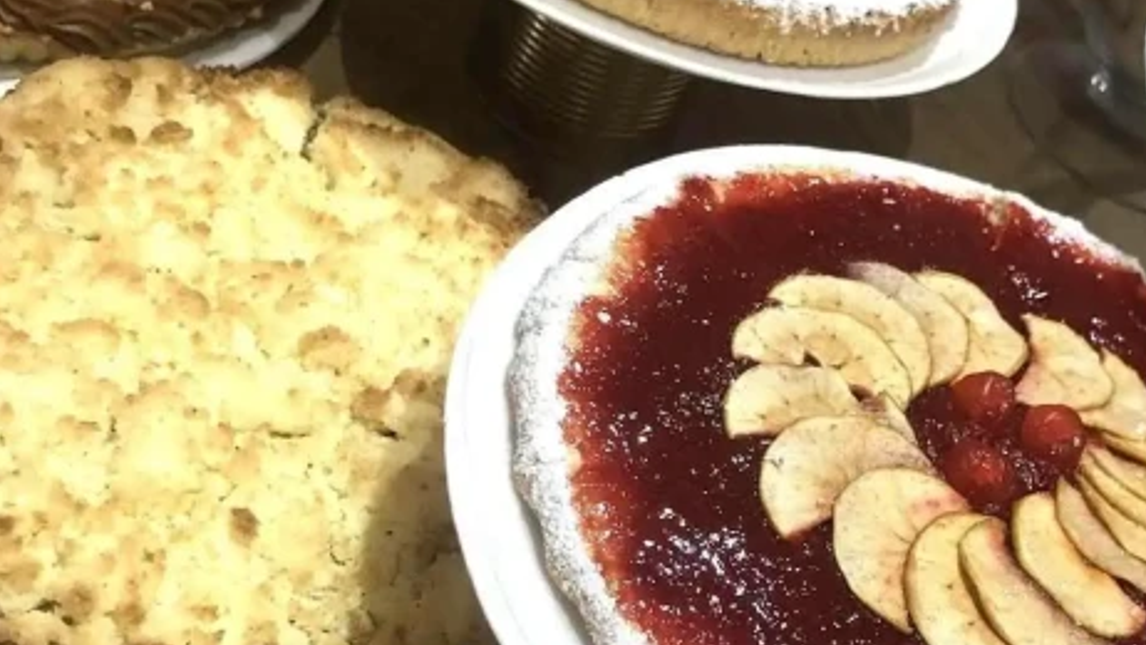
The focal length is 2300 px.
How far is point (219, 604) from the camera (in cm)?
72.7
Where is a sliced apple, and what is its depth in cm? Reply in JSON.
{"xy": [827, 467], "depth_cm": 68.0}
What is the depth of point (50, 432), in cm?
74.2
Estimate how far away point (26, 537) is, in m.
0.718
